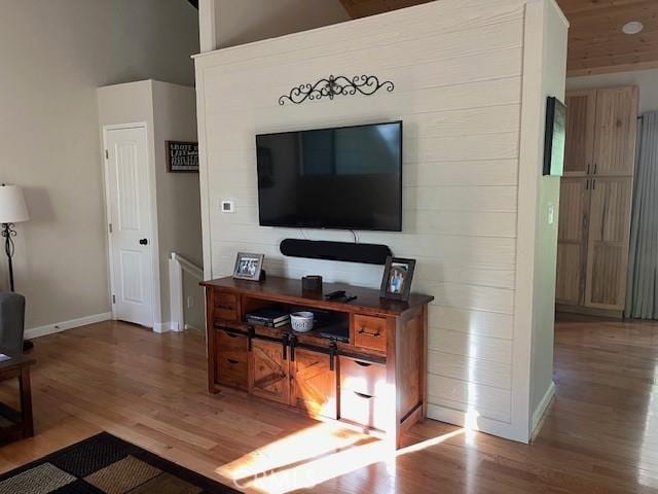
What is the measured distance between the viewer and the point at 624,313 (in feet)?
17.5

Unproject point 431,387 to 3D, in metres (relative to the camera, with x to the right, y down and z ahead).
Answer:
(0.61, 0.84, 3.09)

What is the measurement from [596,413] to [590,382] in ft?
1.70

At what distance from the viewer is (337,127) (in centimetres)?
318

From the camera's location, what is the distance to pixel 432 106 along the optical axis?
2871mm

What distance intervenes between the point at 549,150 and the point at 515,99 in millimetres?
335

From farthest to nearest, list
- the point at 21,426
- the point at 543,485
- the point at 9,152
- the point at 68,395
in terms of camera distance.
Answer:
the point at 9,152, the point at 68,395, the point at 21,426, the point at 543,485

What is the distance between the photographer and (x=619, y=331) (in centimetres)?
484

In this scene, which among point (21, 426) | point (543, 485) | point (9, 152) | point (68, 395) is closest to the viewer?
point (543, 485)

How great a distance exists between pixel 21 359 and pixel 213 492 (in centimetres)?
138

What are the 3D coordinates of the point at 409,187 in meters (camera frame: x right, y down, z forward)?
(0.47, -0.34, 3.01)

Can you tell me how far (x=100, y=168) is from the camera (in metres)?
5.24

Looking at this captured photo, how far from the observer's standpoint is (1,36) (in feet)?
14.5

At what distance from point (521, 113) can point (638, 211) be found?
337cm

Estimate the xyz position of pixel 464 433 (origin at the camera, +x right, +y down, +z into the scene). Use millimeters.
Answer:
(760, 1049, 2916)

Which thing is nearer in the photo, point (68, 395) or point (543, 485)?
point (543, 485)

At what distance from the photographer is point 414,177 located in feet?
9.77

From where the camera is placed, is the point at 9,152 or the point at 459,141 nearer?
the point at 459,141

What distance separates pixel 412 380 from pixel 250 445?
96 cm

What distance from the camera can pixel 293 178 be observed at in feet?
11.0

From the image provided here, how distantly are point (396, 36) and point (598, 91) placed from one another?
3155 mm

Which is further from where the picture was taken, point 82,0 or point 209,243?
point 82,0

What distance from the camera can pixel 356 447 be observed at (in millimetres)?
2797
